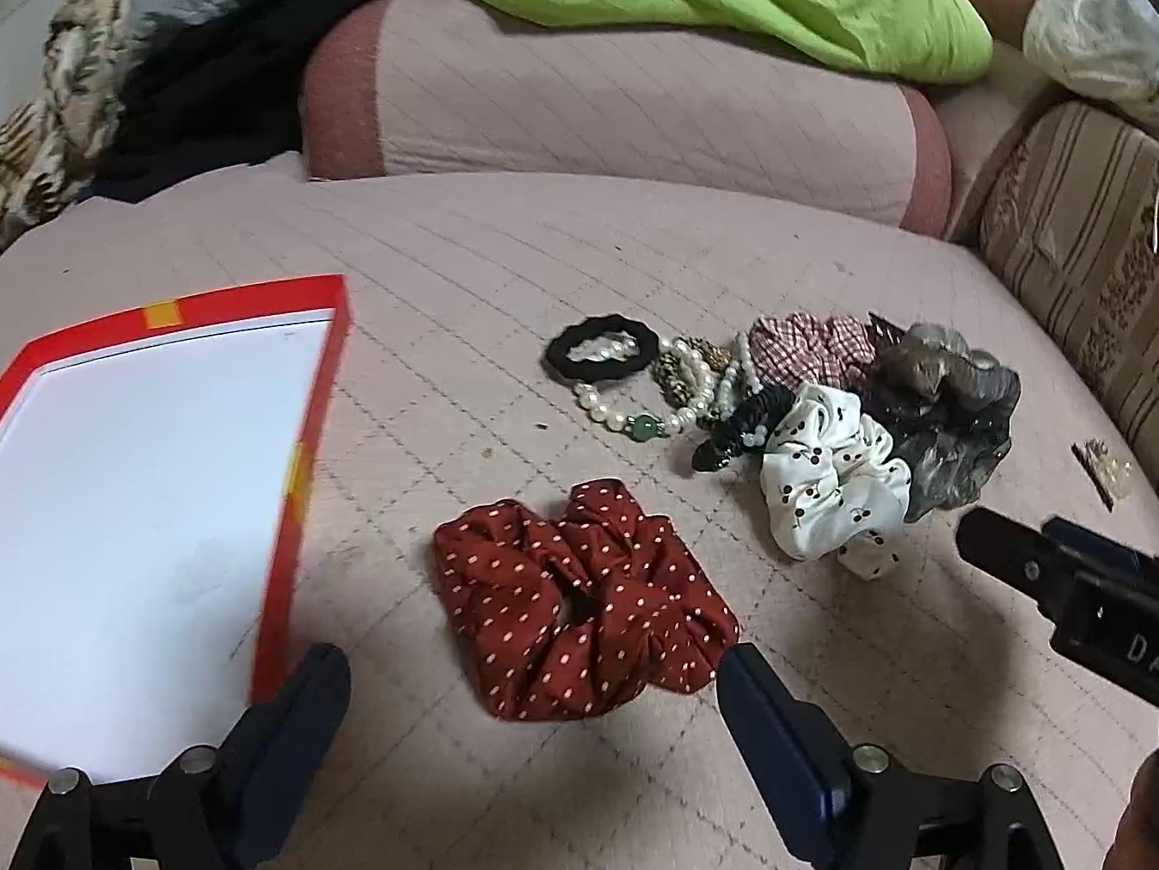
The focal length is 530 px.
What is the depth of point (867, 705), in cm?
16.5
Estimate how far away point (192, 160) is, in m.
0.416
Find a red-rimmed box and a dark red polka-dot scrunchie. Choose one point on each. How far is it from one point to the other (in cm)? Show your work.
Red-rimmed box: at (120, 453), depth ≈ 20.7 cm
Dark red polka-dot scrunchie: at (646, 620), depth ≈ 14.8 cm
Difference across the image ≈ 25.0 cm
Depth difference = 20.7 − 14.8 = 5.9 cm
Distance = √(difference across the image² + depth difference²) = √(25.0² + 5.9²) = 25.7 cm
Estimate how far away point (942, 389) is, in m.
0.195
